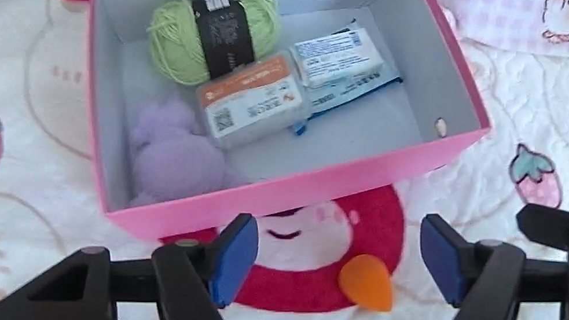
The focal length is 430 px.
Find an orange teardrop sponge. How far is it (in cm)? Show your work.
Pixel: (369, 283)
Endpoints: (338, 283), (393, 283)
Apparent size = 393 - 338 = 55 px
True size ≈ 4.5 cm
Depth = focal length × true size / apparent size = 430 × 4.5 / 55 = 35.2 cm
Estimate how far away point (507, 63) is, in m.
0.485
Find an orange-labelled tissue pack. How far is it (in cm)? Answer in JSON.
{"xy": [250, 107], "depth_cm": 35.2}
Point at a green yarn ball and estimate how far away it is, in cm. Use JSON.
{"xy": [216, 40], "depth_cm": 34.4}
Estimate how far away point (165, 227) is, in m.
0.299
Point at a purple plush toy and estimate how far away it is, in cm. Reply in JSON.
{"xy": [172, 150], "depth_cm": 33.0}
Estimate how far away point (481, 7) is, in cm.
45.0
